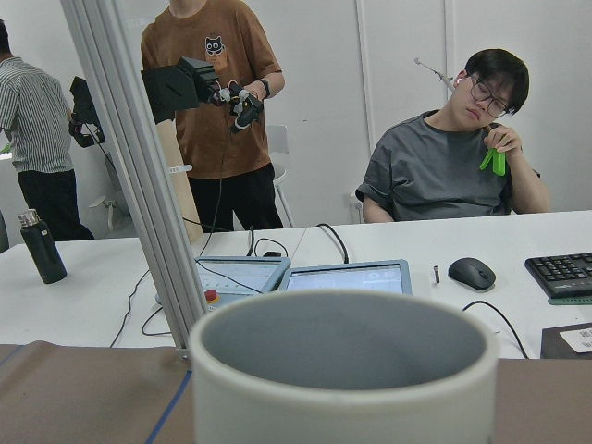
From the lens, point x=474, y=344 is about 130 mm away.
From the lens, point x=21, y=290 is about 1292 mm away.
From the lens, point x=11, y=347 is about 831 mm away.
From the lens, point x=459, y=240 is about 1124 mm away.
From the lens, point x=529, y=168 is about 1321 mm away.
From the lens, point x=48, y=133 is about 2332 mm away.
